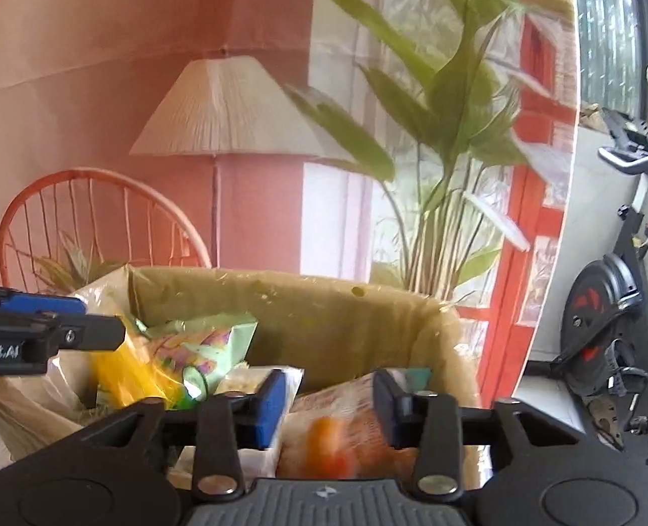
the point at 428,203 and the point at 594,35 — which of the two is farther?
the point at 594,35

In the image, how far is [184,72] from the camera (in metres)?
0.38

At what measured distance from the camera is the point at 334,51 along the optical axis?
0.39m

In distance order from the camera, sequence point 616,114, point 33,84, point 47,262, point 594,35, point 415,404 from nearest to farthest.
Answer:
point 415,404, point 33,84, point 47,262, point 616,114, point 594,35

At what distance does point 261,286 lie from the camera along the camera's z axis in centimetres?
30.7

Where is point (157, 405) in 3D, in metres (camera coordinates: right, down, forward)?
(-0.042, 0.036, 0.083)

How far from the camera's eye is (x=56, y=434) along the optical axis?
12.7 centimetres

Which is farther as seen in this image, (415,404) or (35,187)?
(35,187)

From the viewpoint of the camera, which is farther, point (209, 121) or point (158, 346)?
point (209, 121)

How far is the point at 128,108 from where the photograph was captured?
39.0cm

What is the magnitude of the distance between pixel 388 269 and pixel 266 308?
22.4 centimetres

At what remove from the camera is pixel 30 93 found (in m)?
0.36

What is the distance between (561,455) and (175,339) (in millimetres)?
253

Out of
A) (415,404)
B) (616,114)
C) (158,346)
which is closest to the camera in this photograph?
(415,404)

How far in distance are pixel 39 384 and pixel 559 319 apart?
5.334 ft

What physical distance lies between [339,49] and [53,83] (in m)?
0.38

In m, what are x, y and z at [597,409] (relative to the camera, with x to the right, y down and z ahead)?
(0.964, 0.502, 0.984)

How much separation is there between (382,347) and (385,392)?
189 mm

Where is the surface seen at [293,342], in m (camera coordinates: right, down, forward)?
(-0.026, 0.067, 0.310)

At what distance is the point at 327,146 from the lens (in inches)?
16.84

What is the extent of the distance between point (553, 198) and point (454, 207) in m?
0.17

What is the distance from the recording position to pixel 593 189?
1.17 meters

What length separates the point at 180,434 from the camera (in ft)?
0.26
